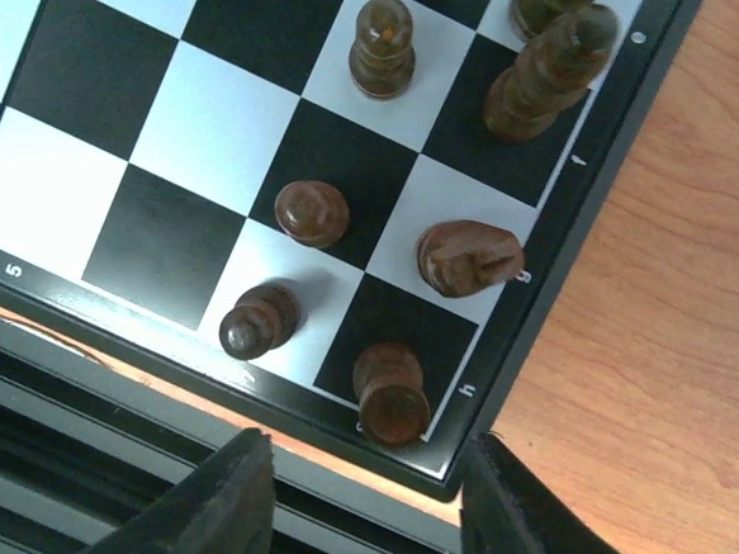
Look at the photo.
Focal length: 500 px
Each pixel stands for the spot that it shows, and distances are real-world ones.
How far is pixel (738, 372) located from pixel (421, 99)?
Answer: About 4.8 in.
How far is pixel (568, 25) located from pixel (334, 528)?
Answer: About 6.1 in.
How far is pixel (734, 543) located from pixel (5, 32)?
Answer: About 9.5 in.
